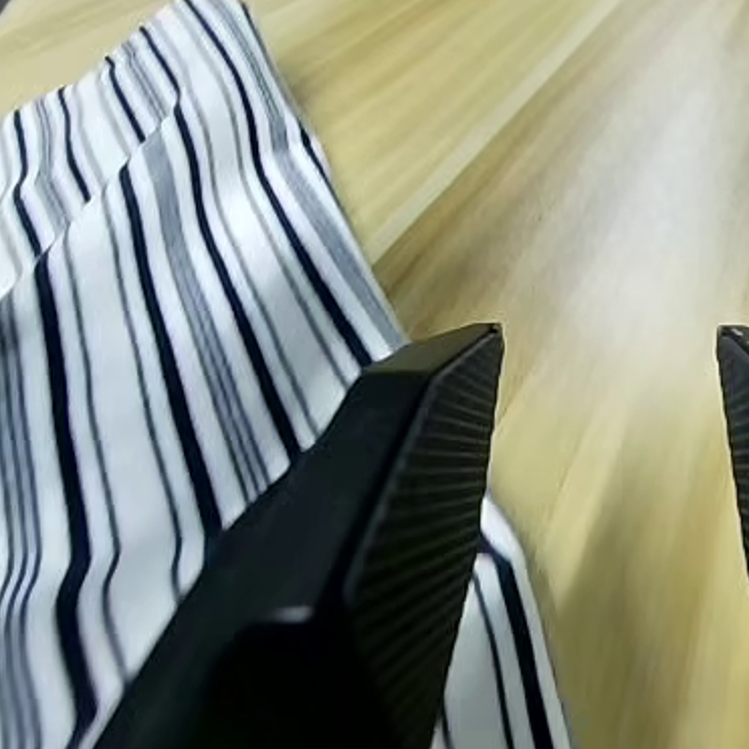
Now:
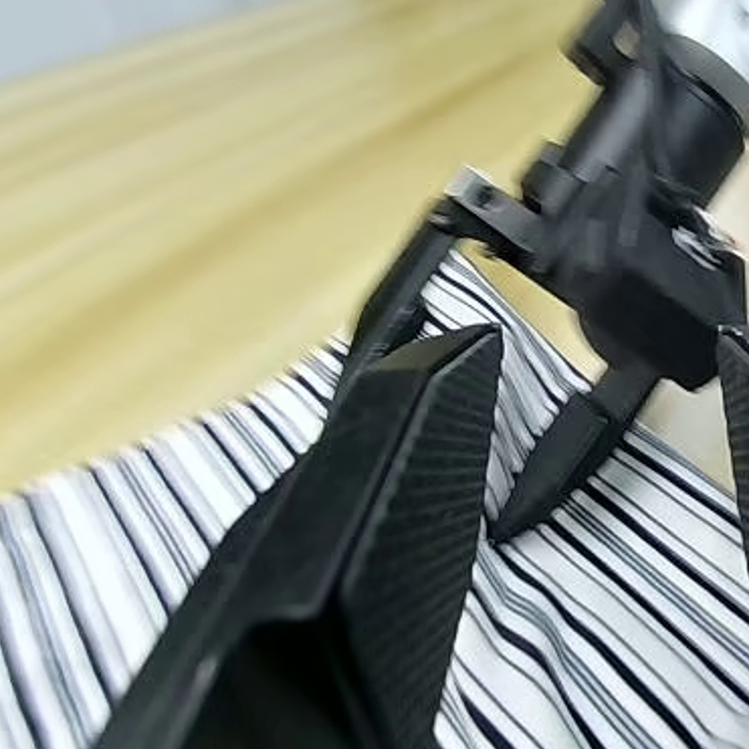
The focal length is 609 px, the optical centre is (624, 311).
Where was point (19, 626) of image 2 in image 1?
out of view
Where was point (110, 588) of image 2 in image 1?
out of view
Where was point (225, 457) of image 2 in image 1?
out of view
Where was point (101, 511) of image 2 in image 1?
out of view
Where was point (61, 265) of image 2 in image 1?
out of view
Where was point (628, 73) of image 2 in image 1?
out of view
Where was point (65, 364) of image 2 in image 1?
out of view
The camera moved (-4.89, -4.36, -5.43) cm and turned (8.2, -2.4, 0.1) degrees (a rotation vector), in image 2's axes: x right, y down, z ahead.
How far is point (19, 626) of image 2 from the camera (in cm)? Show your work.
In image 1: out of view, so can't triangulate
Depth: about 18.4 cm
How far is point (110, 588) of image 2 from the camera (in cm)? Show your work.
In image 1: out of view, so can't triangulate
Depth: about 19.5 cm
